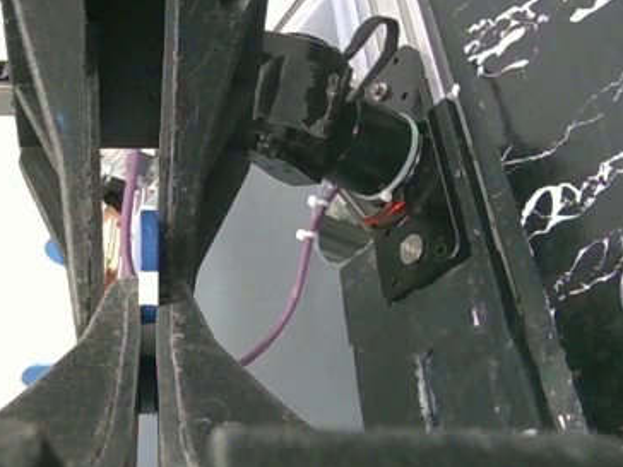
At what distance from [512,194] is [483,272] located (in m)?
0.05

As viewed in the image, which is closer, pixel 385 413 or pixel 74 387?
pixel 74 387

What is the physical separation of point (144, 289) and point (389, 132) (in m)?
0.39

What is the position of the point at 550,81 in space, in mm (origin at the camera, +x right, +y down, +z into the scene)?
(133, -88, 456)

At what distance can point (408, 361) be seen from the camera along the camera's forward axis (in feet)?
1.57

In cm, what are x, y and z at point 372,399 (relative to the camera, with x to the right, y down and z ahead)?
(3.5, 10.4, 49.3)

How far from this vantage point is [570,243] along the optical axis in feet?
1.34

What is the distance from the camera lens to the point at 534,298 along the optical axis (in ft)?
1.37

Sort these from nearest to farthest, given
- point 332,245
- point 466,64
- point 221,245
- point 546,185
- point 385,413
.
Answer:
point 546,185 < point 385,413 < point 466,64 < point 332,245 < point 221,245

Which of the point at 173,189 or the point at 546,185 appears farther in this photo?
the point at 546,185

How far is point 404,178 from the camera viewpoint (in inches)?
20.28

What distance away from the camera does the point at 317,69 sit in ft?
1.49

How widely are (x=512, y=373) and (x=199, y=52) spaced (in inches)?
12.04

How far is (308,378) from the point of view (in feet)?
1.83

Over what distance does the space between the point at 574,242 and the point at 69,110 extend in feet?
1.03

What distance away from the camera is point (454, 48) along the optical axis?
1.778ft

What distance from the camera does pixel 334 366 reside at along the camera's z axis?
535mm

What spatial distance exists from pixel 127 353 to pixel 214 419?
0.03 m

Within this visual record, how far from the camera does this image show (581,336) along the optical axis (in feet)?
1.27

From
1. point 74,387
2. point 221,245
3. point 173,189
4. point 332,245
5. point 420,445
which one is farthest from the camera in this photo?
point 221,245

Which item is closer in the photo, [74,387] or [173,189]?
[74,387]

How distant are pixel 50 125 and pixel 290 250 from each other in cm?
48.8

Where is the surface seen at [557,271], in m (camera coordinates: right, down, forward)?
(0.121, 0.018, 0.409)
